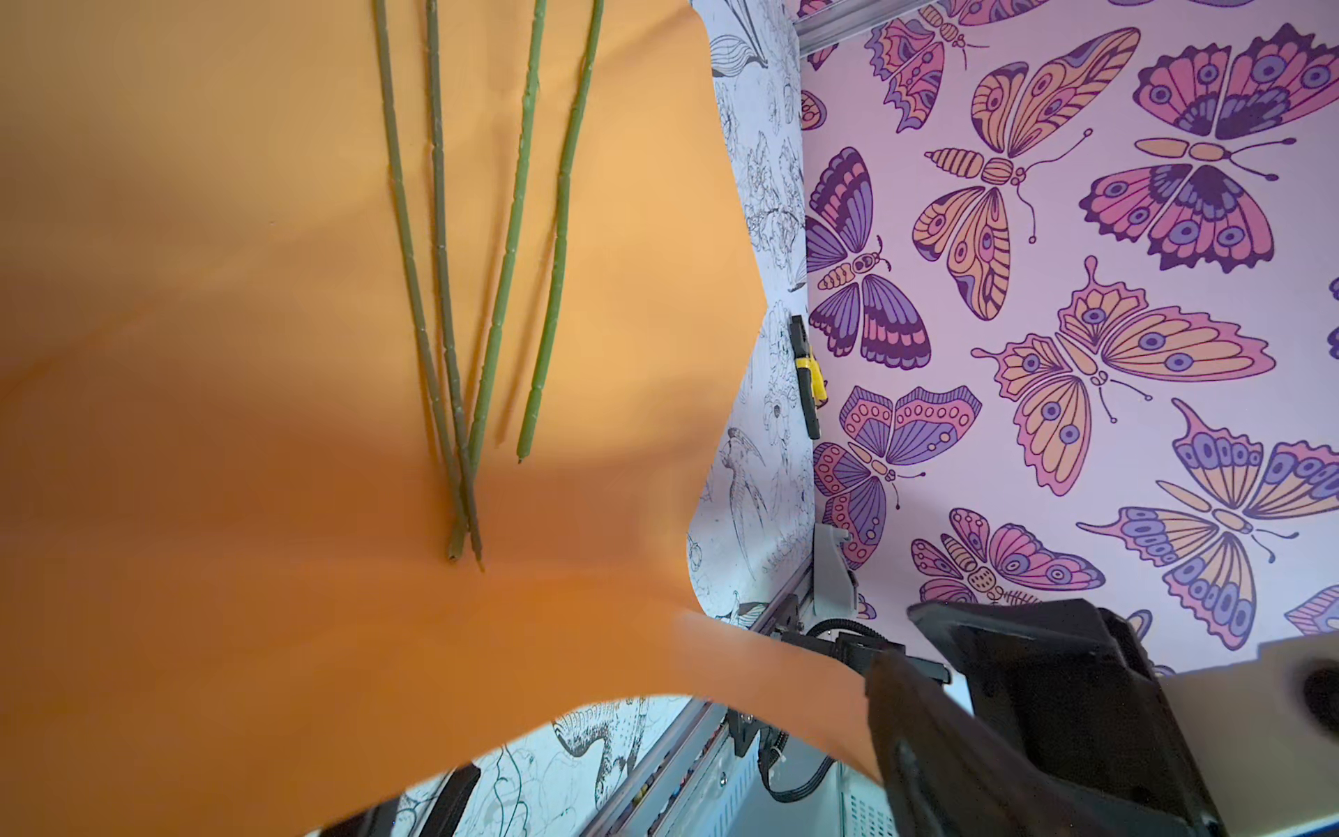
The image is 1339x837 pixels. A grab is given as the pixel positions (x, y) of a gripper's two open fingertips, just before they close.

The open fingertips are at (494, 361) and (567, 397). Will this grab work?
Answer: Yes

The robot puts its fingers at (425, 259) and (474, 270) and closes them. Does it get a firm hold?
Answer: No

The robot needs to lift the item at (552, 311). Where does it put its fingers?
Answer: [[524, 312], [564, 338]]

